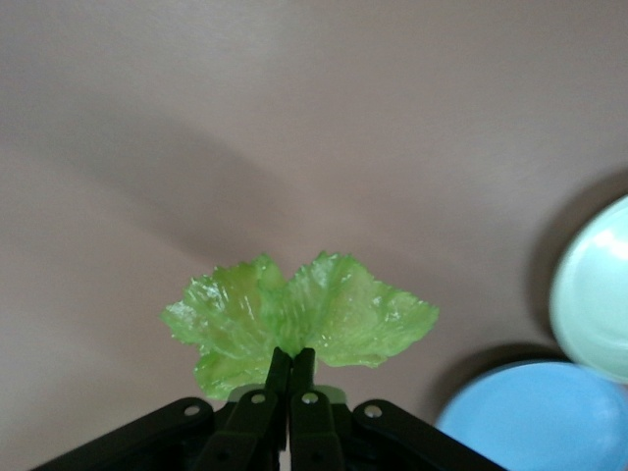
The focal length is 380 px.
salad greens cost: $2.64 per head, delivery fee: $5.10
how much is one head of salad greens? $2.64
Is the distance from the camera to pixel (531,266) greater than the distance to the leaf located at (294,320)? Yes.
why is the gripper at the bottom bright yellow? it's not yellow, it's black
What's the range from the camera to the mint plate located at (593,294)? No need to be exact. 34 cm.
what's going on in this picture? a black gripper is at a green, lettuce-like leaf above a plain surface, with a blue plate and a mint one off to the right.
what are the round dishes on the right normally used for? serving food
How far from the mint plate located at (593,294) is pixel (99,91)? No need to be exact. 47 cm.
